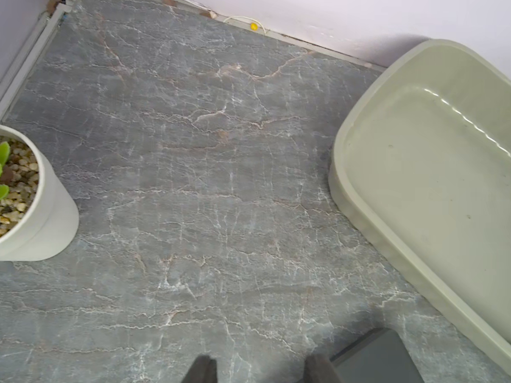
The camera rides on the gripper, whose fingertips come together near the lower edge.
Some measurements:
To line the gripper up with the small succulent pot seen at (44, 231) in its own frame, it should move 0.160 metres left and 0.025 metres down.
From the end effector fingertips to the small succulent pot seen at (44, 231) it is 0.204 metres.
